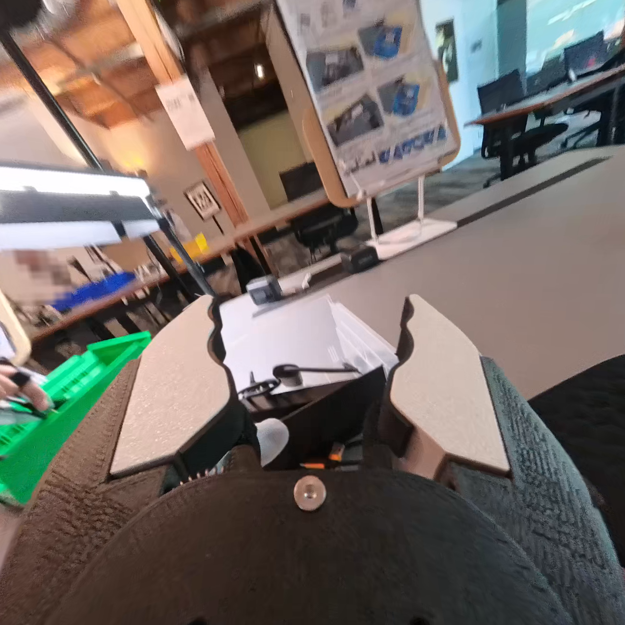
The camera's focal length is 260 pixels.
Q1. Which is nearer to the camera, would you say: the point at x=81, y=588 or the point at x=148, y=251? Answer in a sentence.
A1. I'd say the point at x=81, y=588.

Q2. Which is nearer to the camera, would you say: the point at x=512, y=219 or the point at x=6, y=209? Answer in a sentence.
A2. I'd say the point at x=6, y=209.

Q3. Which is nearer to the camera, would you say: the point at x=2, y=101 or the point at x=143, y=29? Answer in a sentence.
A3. I'd say the point at x=143, y=29.

